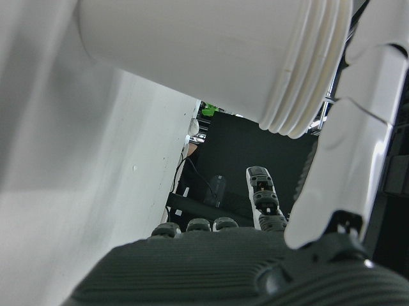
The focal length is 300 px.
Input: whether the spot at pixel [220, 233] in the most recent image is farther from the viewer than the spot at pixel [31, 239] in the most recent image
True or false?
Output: False
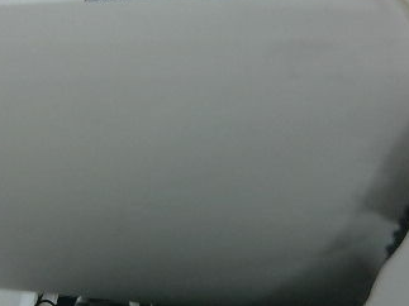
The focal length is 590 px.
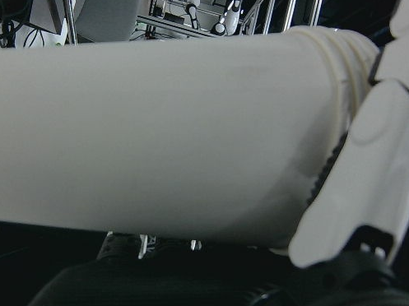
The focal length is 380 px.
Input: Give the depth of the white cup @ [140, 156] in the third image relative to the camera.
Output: It's about 102 millimetres away.
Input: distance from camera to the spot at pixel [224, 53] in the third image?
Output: 107 millimetres, roughly.
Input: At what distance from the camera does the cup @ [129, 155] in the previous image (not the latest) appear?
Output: 102 millimetres, roughly.
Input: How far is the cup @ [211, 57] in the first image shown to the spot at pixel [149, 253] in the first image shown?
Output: About 91 millimetres apart.
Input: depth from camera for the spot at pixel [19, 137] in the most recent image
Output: 104 millimetres from the camera.
